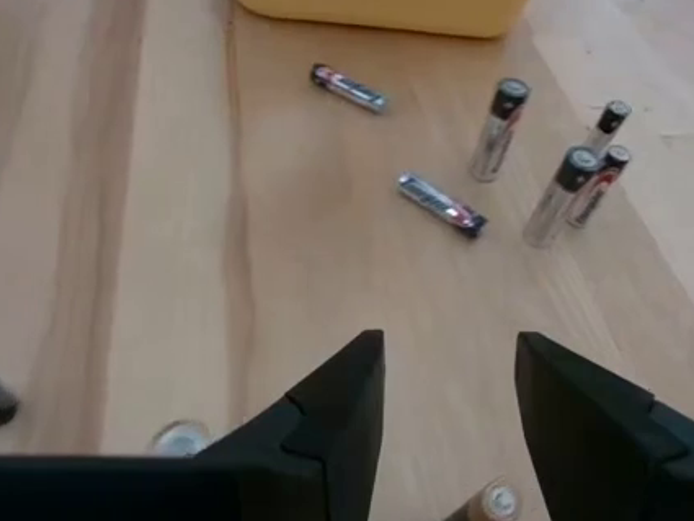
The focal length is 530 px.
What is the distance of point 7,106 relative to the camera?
249mm

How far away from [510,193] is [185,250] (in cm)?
14.7

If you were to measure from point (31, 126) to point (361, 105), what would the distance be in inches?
5.83

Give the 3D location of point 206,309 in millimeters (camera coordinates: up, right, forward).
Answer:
(-17, -50, 196)

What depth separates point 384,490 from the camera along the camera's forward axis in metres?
0.16

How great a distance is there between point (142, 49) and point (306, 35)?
0.09 m

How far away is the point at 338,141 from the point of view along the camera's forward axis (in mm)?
256

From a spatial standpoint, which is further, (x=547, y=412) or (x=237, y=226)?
(x=237, y=226)

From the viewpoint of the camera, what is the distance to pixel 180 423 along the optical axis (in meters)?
0.17

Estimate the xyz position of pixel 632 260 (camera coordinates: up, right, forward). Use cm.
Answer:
(0.0, 13.0, 22.8)

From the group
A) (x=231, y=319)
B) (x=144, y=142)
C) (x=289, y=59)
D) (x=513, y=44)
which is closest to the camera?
(x=231, y=319)

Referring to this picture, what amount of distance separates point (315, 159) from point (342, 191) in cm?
2.3

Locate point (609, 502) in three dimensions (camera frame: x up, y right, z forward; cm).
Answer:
(-3.1, 3.4, 6.5)

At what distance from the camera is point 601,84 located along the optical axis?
1.019ft

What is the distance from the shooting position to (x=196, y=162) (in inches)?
9.42

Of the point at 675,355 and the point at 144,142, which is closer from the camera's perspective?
the point at 675,355

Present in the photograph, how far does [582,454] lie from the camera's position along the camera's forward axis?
72 mm

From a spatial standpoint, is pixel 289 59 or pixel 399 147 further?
pixel 289 59

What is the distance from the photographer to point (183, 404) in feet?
0.57

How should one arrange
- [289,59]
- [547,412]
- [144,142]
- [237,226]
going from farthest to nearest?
1. [289,59]
2. [144,142]
3. [237,226]
4. [547,412]

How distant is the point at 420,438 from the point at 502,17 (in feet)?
0.83

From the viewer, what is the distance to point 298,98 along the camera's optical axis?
0.892ft

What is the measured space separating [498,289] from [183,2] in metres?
0.25
